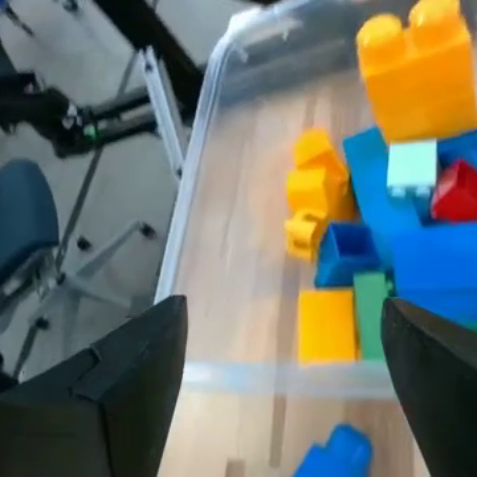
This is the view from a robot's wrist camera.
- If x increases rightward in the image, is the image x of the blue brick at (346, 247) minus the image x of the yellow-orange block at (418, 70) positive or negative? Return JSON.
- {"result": "negative"}
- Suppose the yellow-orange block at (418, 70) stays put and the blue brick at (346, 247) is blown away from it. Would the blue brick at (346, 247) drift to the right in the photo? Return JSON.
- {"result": "no"}
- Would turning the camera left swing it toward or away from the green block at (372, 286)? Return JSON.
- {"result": "away from"}
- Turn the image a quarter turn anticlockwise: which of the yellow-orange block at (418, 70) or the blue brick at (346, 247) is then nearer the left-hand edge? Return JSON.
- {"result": "the yellow-orange block"}
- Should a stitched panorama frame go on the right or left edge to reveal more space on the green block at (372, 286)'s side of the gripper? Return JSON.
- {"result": "right"}
